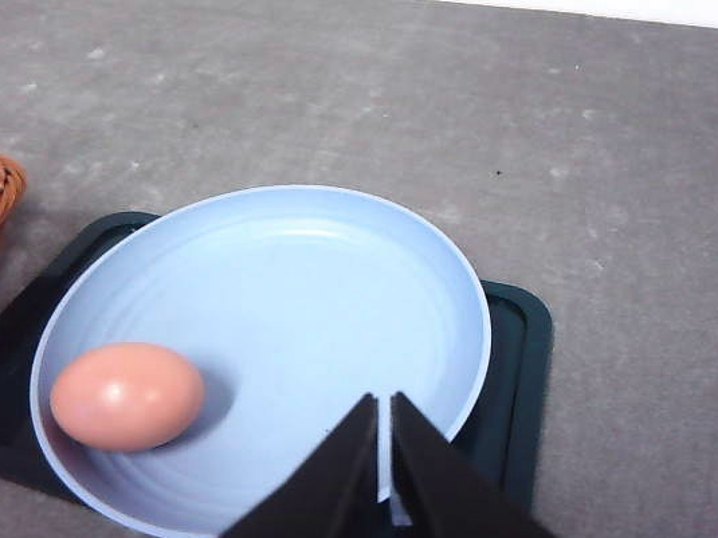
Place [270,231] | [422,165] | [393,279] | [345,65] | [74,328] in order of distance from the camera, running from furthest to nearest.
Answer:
1. [345,65]
2. [422,165]
3. [270,231]
4. [393,279]
5. [74,328]

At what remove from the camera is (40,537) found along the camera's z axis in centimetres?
24.0

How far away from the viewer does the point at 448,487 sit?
0.08 metres

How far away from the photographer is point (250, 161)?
419 mm

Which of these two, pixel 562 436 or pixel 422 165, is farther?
pixel 422 165

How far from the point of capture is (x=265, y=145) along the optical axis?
1.420ft

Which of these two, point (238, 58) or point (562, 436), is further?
point (238, 58)

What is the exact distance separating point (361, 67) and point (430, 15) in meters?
0.13

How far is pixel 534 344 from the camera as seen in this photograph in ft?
0.95

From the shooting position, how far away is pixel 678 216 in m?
0.37

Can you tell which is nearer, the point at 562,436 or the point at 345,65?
the point at 562,436

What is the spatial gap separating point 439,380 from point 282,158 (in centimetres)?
21.7

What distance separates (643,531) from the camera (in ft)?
0.77

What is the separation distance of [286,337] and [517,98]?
0.962 ft

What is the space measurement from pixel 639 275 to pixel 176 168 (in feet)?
0.98

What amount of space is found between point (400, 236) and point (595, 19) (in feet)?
1.32

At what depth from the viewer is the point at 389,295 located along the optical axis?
308 mm

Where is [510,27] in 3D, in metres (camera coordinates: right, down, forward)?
(0.144, -0.229, 0.571)

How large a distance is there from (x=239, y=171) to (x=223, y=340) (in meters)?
0.15

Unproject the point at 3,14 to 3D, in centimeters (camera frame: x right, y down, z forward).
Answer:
(-34.9, -25.1, 61.0)

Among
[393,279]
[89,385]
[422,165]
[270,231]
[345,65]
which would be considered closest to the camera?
[89,385]

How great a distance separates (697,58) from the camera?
519mm

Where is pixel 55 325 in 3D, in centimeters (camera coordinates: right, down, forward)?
(-13.5, 2.5, 27.7)
